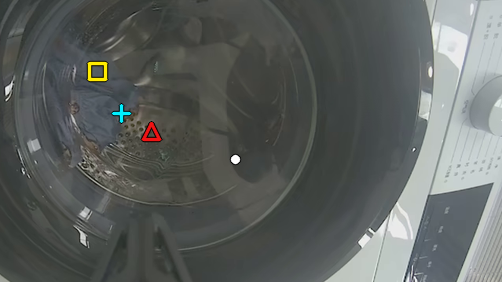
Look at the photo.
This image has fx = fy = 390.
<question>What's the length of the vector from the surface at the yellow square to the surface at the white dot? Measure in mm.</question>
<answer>About 177 mm.</answer>
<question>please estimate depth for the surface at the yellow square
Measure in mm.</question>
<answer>About 399 mm.</answer>
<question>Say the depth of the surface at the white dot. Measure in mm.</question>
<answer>About 432 mm.</answer>
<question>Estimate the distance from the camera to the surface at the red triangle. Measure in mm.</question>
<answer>About 436 mm.</answer>
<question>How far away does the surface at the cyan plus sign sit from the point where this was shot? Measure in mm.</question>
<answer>About 427 mm.</answer>
